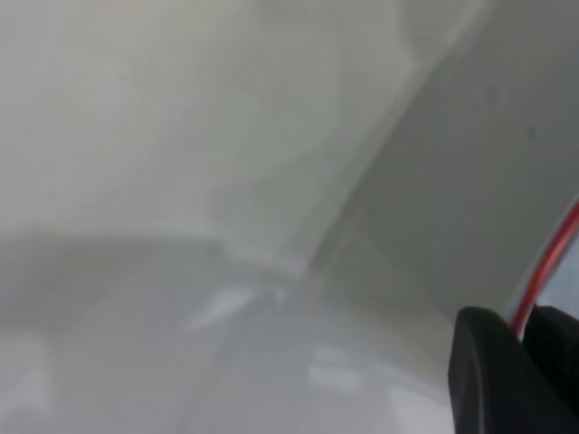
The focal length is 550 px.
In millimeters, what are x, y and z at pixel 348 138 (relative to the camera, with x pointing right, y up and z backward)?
(23, 37, -243)

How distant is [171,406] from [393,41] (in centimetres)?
18.4

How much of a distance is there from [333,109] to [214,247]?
0.261 feet

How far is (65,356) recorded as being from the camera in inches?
8.03

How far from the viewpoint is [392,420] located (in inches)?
9.46

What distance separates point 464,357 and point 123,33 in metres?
0.176

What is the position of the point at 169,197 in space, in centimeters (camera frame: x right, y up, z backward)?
(-5.0, 1.0, -22.0)

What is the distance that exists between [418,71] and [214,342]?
0.150m

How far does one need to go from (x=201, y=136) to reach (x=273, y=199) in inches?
1.54

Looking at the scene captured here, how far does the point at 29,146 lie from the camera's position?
0.673 ft

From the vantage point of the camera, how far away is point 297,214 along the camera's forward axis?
0.235 metres

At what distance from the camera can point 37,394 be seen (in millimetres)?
200

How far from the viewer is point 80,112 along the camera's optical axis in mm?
211

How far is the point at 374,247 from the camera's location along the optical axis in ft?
0.791

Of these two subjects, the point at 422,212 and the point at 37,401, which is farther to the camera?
the point at 422,212

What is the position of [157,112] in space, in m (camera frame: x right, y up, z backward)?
(-0.054, 0.044, -0.220)

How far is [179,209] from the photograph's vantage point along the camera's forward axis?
0.221m

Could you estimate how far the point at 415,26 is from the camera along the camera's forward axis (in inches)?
10.18

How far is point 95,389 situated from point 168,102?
113mm
